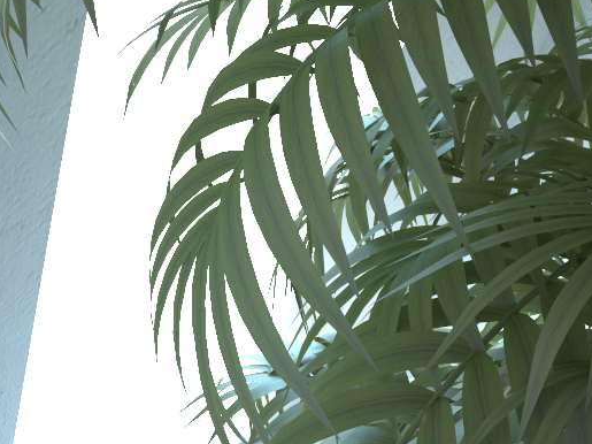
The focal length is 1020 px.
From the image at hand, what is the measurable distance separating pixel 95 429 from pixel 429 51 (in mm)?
2571

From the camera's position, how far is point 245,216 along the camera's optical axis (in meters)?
2.36

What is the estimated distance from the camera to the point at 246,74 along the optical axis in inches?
16.8

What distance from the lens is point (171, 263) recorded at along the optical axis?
43 centimetres

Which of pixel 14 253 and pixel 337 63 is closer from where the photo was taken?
pixel 337 63

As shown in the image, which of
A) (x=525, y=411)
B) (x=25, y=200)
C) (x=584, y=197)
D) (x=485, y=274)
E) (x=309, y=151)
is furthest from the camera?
(x=25, y=200)

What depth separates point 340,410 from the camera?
1.28ft

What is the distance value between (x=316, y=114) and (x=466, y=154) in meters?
1.56

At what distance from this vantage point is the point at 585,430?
395mm

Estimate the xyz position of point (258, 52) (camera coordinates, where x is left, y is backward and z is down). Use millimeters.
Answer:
(16, -428, -70)

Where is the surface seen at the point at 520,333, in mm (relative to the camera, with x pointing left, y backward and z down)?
(-89, -405, 44)

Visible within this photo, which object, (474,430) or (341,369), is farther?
(341,369)

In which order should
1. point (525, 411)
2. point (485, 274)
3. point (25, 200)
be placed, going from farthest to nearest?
1. point (25, 200)
2. point (485, 274)
3. point (525, 411)

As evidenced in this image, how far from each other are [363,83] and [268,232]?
1.61m

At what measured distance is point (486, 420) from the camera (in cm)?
37

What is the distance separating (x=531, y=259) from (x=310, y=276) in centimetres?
8

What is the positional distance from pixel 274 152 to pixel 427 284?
181cm

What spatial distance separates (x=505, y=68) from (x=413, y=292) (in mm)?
213

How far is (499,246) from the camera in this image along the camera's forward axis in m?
0.43

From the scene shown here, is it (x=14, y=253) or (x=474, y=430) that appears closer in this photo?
(x=474, y=430)

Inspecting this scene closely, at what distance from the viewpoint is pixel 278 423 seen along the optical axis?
2.43 feet

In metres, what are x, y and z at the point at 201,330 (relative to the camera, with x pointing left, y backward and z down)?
(0.04, -0.39, 0.04)

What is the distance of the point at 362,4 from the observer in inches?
16.8
